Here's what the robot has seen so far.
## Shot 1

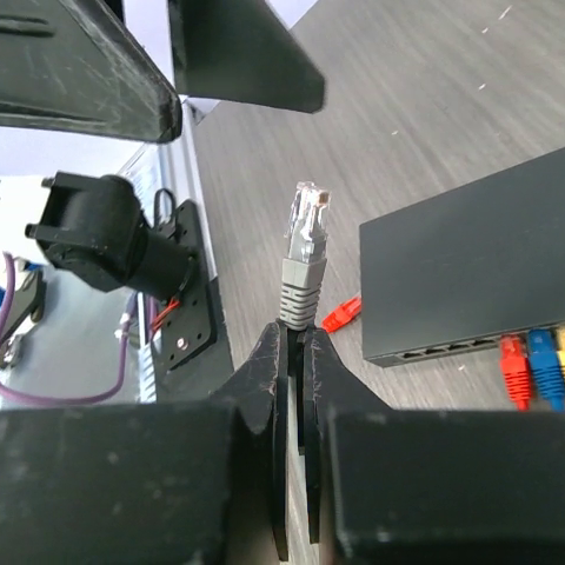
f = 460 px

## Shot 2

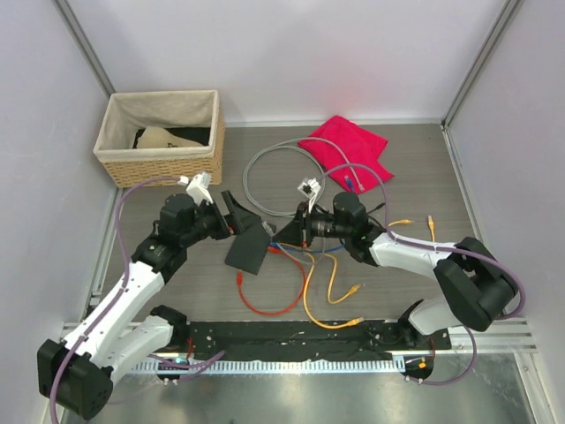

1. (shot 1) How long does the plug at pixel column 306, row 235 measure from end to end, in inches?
About 1.7 in
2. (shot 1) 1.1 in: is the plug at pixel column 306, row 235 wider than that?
No
